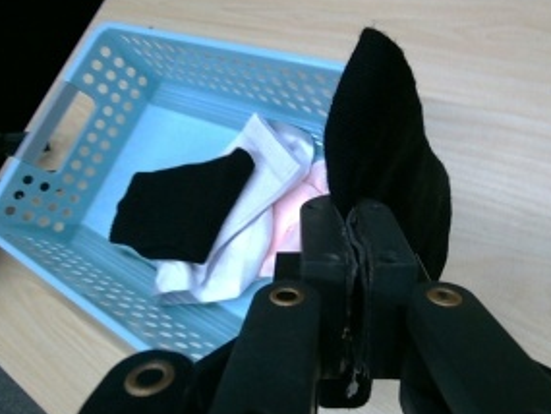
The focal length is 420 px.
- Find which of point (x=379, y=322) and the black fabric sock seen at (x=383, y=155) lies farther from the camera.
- Comparing point (x=379, y=322) with the black fabric sock seen at (x=383, y=155), the object at greater depth is the black fabric sock seen at (x=383, y=155).
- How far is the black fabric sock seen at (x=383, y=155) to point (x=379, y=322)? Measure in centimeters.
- Going straight from the black fabric sock seen at (x=383, y=155) to point (x=379, y=322) covers 5.3 centimeters.
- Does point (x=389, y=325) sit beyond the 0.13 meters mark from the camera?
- no
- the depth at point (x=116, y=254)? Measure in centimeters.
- Looking through the camera, point (x=116, y=254) is about 39.7 centimeters away.
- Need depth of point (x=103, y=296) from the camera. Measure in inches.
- The range from the camera to point (x=103, y=296) is 12.1 inches.
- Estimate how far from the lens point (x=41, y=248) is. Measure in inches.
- Point (x=41, y=248) is at a depth of 14.3 inches.
